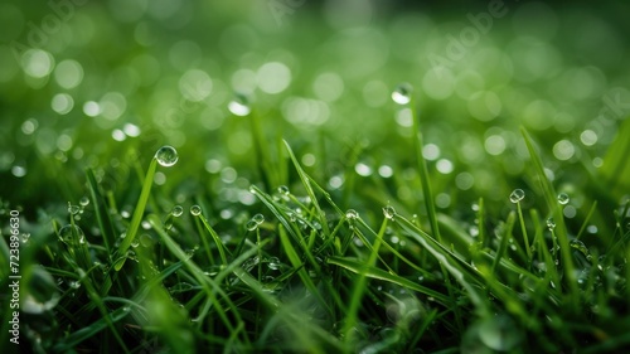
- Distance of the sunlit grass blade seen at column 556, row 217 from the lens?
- Around 5.2 in.
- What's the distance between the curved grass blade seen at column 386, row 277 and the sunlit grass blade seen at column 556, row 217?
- Around 1.1 in.
